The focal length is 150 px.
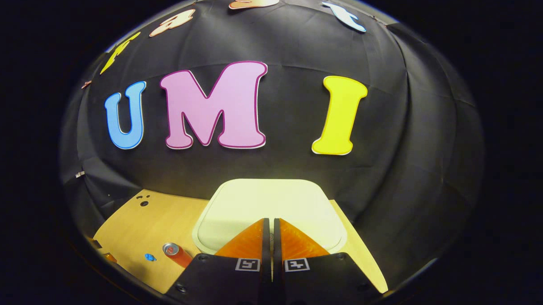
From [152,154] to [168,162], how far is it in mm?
90

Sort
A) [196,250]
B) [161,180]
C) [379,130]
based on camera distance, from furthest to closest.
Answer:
[161,180], [379,130], [196,250]

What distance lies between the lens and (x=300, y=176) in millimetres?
513

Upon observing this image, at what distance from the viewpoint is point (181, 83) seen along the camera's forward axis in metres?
0.328

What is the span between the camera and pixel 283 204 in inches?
8.61

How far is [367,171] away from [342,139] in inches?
9.12

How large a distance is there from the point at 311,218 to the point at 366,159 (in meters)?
0.448

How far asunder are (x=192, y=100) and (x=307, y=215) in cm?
44.0

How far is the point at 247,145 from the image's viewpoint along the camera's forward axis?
441mm

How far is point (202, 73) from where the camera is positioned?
327mm

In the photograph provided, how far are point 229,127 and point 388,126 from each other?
58.5 cm

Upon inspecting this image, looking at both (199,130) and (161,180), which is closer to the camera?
(199,130)

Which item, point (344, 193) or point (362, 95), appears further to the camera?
point (344, 193)

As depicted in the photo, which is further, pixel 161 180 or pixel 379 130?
pixel 161 180

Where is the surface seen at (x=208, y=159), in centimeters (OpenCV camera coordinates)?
(-21.6, 2.5, 46.4)

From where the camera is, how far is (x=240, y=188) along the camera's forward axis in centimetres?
26.4

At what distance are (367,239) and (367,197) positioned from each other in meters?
0.293

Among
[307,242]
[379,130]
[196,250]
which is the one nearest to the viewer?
[307,242]

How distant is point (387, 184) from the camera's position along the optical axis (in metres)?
0.479

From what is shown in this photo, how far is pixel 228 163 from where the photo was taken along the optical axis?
18.73 inches

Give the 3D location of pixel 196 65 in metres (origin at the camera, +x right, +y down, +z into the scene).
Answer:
(-0.225, -0.305, 0.311)

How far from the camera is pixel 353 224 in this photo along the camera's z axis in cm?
62.3

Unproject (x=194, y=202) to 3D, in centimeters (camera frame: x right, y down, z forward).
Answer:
(-38.0, 27.5, 59.0)
